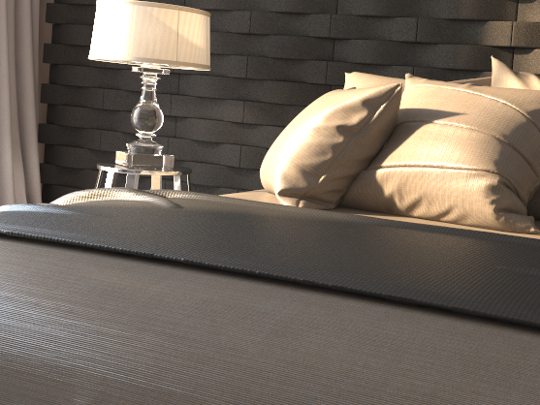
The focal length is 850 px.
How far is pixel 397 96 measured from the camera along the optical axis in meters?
2.36

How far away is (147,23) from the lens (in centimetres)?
327

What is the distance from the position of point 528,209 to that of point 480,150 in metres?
0.34

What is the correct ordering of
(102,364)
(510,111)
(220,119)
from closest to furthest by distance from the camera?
(102,364)
(510,111)
(220,119)

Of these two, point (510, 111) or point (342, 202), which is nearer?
point (510, 111)

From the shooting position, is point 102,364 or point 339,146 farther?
point 339,146

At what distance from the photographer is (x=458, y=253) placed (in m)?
1.71

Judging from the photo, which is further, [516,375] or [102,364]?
[102,364]

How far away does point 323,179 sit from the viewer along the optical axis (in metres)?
2.39

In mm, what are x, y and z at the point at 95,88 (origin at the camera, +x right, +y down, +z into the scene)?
(-826, -554, 4296)

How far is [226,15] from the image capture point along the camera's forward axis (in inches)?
154

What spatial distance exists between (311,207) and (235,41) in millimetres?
1698

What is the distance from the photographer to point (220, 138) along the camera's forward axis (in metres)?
3.93

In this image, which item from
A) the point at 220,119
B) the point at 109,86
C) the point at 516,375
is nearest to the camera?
the point at 516,375

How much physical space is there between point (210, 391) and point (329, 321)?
21 cm

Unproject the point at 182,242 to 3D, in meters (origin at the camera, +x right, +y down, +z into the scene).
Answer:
(-0.17, 0.08, 1.73)

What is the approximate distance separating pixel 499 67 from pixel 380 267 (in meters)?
1.42

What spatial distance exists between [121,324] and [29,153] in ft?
10.3

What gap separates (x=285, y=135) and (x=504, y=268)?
1.08m

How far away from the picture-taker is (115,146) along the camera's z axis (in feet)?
14.0

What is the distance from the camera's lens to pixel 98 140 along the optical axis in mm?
4293

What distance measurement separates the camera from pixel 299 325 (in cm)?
136

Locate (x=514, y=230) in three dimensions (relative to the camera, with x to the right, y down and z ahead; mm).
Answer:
(631, 75, 2160)
